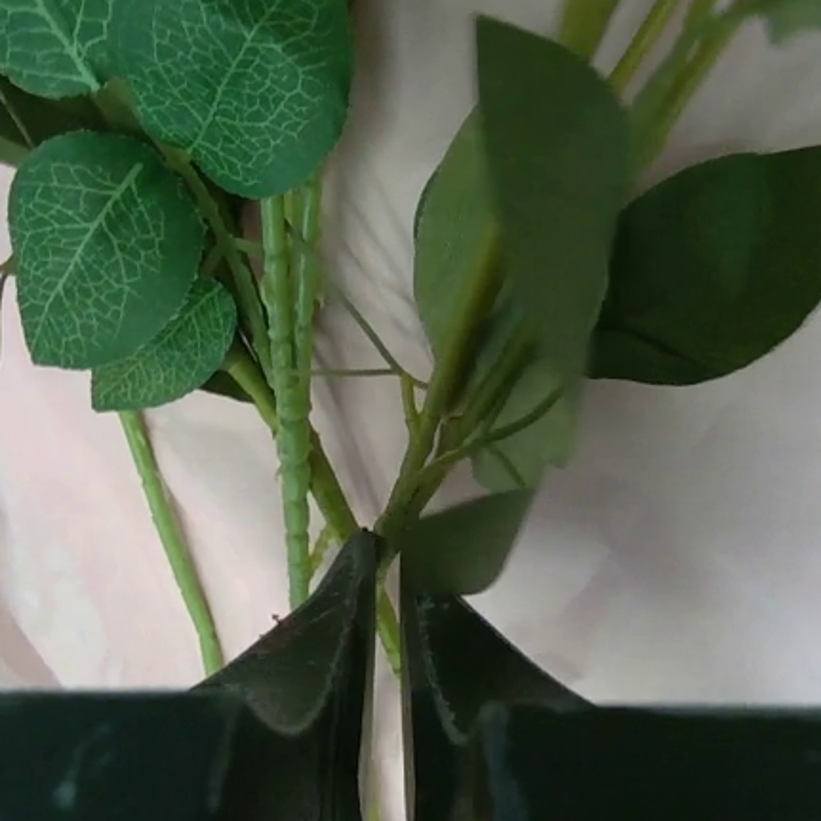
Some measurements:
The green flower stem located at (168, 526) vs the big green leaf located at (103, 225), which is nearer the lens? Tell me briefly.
The big green leaf.

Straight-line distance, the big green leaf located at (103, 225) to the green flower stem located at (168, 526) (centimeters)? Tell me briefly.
Roughly 10.5 centimetres in a straight line.

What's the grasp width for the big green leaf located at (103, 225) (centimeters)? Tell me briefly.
About 3.0 centimetres, judging by the image.

